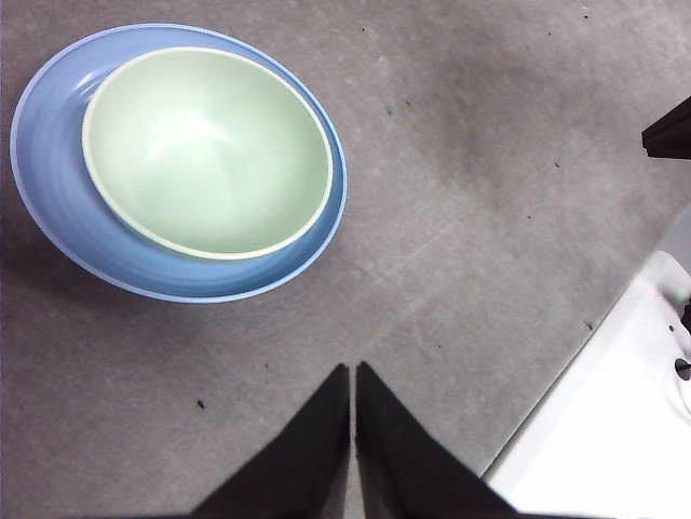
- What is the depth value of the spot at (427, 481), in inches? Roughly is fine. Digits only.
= 3
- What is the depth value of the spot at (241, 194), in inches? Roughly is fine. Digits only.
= 13
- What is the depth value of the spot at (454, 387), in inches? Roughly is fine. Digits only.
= 14
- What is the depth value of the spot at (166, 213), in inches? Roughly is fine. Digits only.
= 12
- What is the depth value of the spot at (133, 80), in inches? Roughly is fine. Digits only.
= 12
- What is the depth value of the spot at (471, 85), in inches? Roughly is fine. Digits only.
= 19
